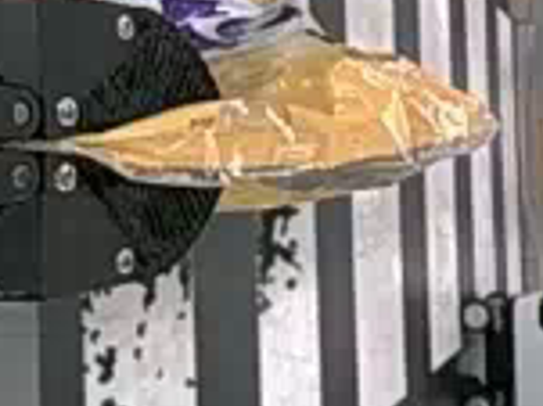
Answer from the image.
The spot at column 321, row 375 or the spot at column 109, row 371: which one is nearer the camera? the spot at column 109, row 371
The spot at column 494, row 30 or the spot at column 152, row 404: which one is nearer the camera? the spot at column 152, row 404
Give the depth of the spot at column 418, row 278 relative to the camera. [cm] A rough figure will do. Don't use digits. three hundred eighty-one centimetres
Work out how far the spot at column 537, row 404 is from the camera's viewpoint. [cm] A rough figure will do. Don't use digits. four hundred twenty-two centimetres
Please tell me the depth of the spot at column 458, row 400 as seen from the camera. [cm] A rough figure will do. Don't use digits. four hundred thirty-five centimetres
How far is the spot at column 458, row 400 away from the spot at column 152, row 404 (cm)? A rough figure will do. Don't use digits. two hundred seventy-three centimetres
